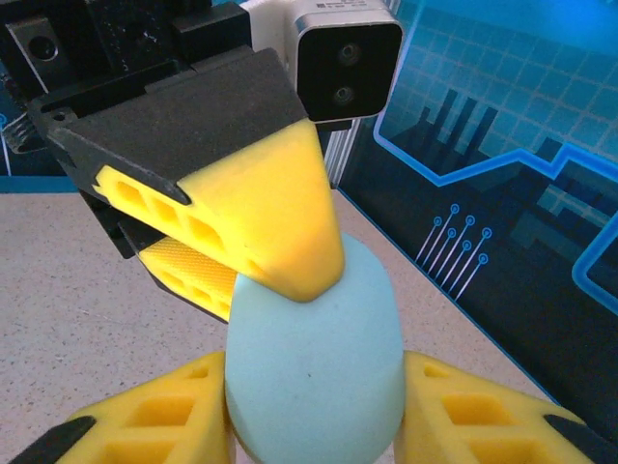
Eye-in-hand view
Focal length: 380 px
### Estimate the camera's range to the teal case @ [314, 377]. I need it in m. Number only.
0.076

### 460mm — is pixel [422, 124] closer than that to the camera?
No.

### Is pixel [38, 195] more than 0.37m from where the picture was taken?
Yes.

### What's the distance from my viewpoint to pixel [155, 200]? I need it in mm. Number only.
87

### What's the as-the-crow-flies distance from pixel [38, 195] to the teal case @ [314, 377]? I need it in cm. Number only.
67.8

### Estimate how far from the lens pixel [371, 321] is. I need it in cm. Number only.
8.5

